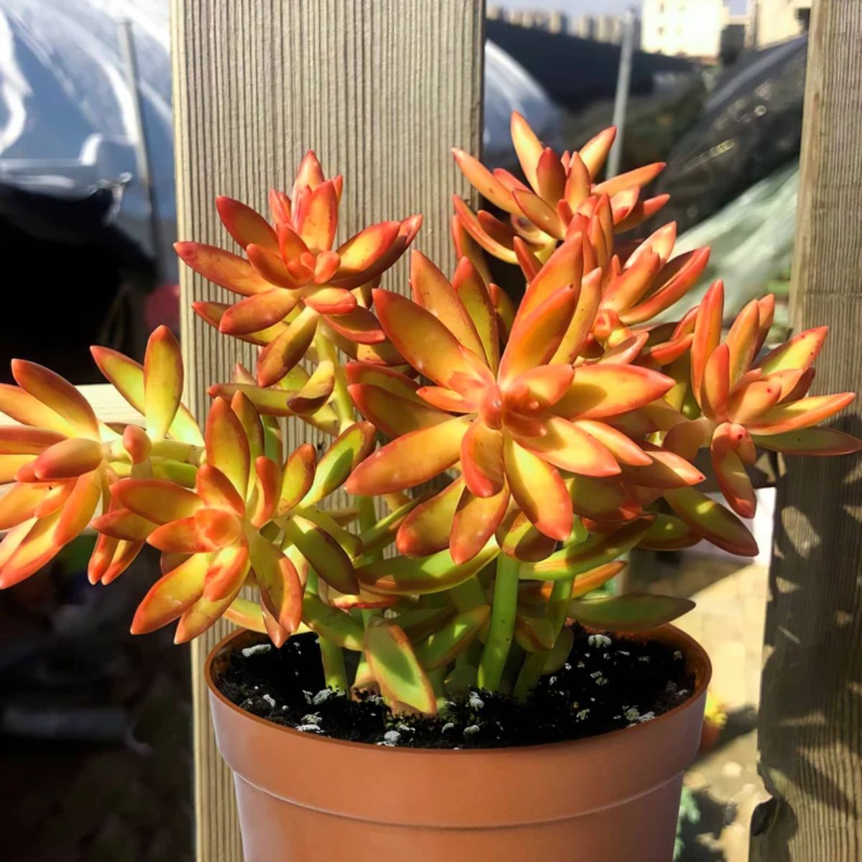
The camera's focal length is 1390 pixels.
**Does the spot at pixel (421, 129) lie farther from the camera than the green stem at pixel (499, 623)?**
Yes

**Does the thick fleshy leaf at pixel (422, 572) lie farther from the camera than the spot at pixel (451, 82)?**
No

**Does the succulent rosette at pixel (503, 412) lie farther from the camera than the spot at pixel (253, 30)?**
No

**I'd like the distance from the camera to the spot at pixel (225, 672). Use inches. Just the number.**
14.4

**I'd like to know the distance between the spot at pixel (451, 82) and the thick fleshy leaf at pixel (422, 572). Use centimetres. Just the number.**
16.6

